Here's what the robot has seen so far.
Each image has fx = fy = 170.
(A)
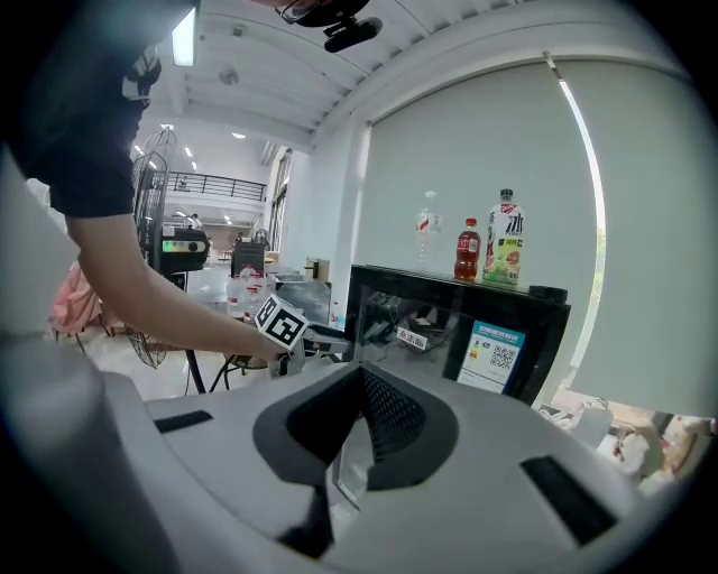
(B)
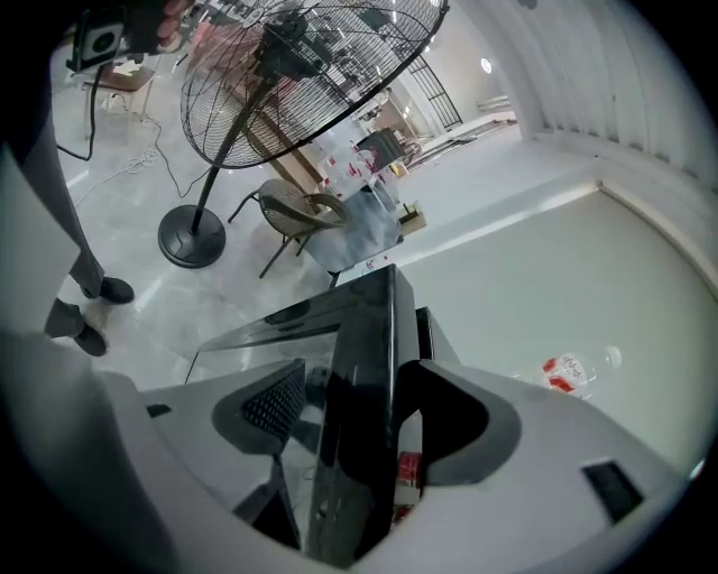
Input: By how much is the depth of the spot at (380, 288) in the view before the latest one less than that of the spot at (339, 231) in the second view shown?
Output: 102.5 cm
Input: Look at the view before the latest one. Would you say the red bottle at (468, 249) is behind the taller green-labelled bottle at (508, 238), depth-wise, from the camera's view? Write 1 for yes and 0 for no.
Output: 1
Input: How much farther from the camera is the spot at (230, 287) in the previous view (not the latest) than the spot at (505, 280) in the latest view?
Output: 91.4 cm
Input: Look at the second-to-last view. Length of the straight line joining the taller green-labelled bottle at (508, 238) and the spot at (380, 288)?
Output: roughly 29.9 cm
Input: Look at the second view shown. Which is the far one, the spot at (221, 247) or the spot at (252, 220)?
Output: the spot at (252, 220)
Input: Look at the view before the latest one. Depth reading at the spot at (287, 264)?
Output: roughly 293.5 cm
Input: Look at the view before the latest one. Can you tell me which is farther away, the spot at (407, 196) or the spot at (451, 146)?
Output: the spot at (407, 196)
